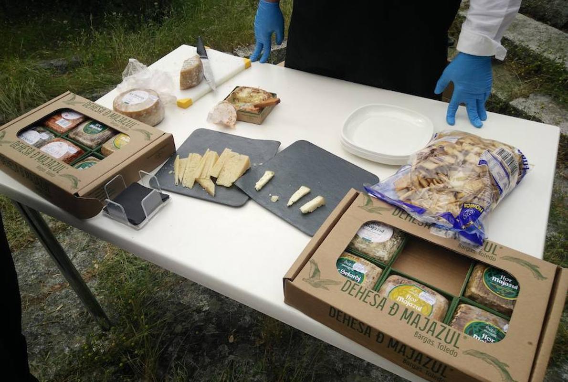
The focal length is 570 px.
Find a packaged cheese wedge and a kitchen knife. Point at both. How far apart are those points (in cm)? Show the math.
Packaged cheese wedge: pixel (415, 297), depth ≈ 99.5 cm
Kitchen knife: pixel (205, 63), depth ≈ 157.9 cm
Offset in the image plane ≈ 70.0 cm
Depth offset = 157.9 - 99.5 = 58.4 cm
Straight-line distance = √(offset in the image plane² + depth offset²) = √(70.0² + 58.4²) = 91.2 cm
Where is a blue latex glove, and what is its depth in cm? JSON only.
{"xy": [468, 86], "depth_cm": 138.4}
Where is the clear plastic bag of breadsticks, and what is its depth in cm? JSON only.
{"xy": [455, 182], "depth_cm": 113.6}
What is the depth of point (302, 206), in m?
1.209
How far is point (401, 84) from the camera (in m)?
1.626
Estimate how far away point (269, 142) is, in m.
1.376
